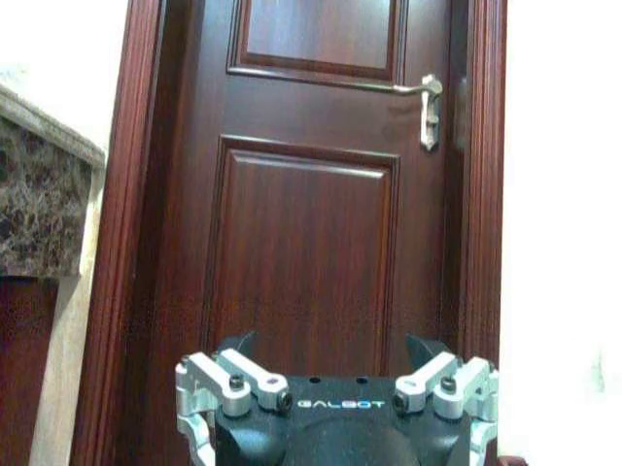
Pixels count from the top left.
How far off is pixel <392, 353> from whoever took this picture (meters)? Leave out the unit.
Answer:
0.730
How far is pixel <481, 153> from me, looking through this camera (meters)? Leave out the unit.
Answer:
0.655
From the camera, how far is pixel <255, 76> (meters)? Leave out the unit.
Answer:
0.783
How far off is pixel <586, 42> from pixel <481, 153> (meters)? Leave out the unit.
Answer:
0.323
